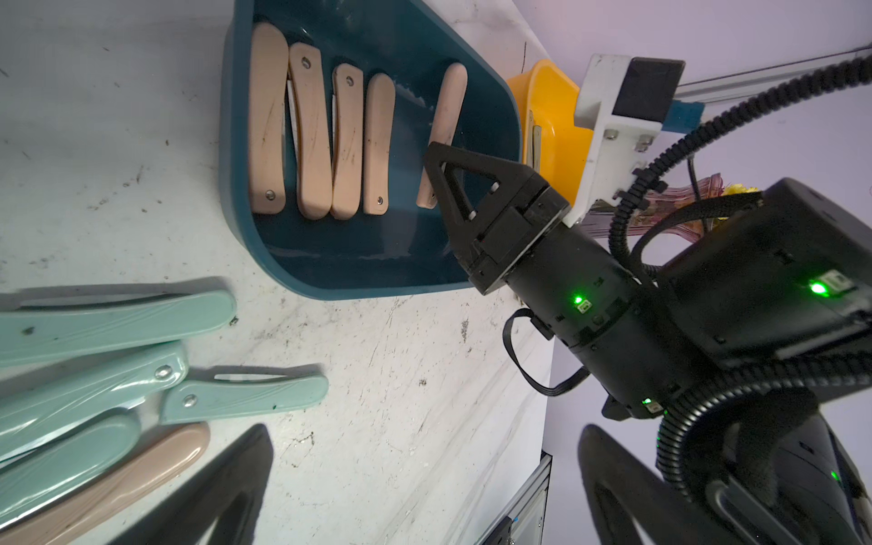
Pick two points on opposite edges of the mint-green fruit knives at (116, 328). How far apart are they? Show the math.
Actual span ≈ 2.1 cm
Edge pixels: (113, 302), (120, 349)
Span in pixels = sqrt((120 - 113)^2 + (349 - 302)^2) = 48 px
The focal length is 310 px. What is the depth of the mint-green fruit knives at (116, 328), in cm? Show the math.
Distance = focal length * actual span / span in pixels = 310 * 2.1 / 48 = 13.6 cm
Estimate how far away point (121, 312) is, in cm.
14.3
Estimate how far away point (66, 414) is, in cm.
13.6
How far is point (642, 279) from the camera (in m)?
0.168
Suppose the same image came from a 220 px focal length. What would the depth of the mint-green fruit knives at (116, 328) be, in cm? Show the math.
Distance = focal length * actual span / span in pixels = 220 * 2.1 / 48 = 9.6 cm
